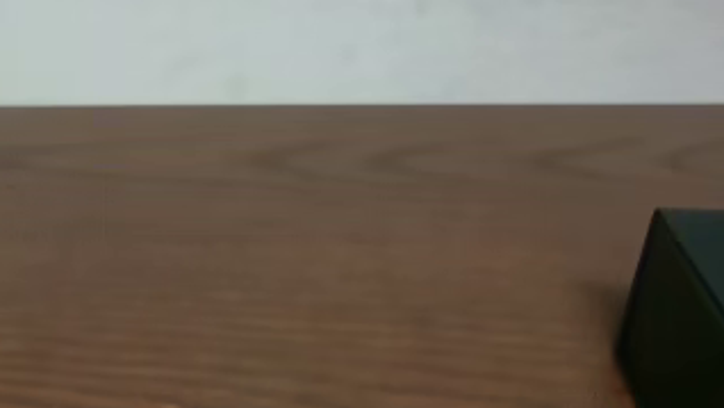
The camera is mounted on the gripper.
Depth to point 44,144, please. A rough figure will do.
54 cm
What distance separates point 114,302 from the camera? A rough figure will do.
39 cm
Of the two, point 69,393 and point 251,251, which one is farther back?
point 251,251
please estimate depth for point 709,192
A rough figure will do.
51 cm
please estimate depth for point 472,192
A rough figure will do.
50 cm
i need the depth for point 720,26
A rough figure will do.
61 cm
